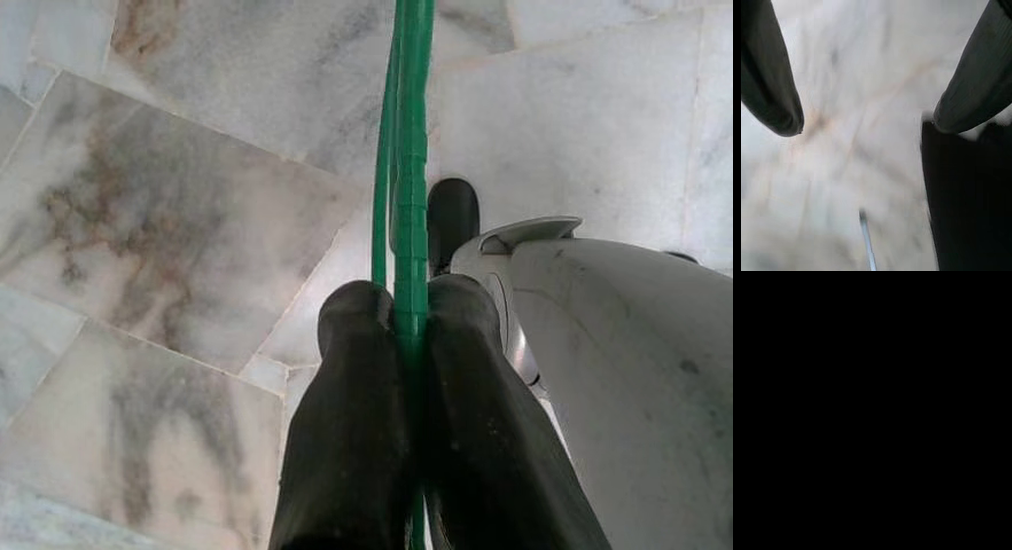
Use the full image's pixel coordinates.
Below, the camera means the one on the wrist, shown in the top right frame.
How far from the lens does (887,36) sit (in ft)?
2.208

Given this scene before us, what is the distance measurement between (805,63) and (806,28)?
9.6cm

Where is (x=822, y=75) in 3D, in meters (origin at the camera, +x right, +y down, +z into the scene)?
(-0.166, -0.184, 0.689)

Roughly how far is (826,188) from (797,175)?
11.7 cm

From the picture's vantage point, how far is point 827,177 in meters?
0.827

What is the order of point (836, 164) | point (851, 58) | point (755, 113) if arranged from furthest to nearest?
point (836, 164) > point (851, 58) > point (755, 113)

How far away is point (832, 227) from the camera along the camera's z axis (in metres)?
0.914

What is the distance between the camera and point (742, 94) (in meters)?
0.065

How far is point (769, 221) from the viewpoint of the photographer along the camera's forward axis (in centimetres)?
88.3

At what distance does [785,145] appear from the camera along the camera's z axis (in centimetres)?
77.5

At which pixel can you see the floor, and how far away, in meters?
(857, 129), 0.772 meters

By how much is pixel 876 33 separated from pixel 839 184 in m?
0.533

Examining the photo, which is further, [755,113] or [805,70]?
[805,70]

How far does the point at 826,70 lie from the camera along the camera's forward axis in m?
0.684

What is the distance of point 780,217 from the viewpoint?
34.61 inches

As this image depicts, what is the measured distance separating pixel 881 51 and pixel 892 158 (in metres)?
0.363

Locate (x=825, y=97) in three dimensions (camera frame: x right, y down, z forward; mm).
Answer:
(-165, -121, 717)

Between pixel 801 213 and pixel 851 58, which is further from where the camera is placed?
pixel 801 213
